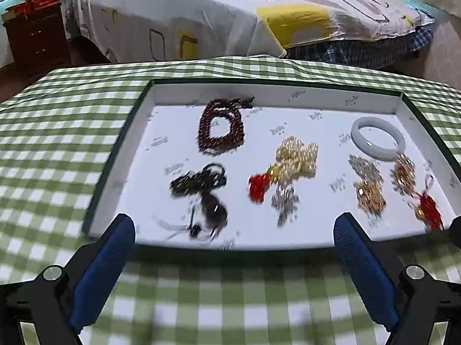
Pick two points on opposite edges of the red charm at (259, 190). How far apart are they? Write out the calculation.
Actual size: about 2.4 cm
Opposite edges: (259, 174), (260, 203)
Size in pixels = sqrt((260 - 259)^2 + (203 - 174)^2) = 29 px
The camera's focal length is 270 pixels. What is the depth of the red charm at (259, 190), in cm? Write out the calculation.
Depth = focal length * actual size / size in pixels = 270 * 2.4 / 29 = 22.3 cm
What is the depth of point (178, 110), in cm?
31.2
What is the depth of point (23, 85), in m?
1.433
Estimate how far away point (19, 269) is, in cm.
14.7
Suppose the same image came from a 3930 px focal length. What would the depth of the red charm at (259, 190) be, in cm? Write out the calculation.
Depth = focal length * actual size / size in pixels = 3930 * 2.4 / 29 = 325.2 cm
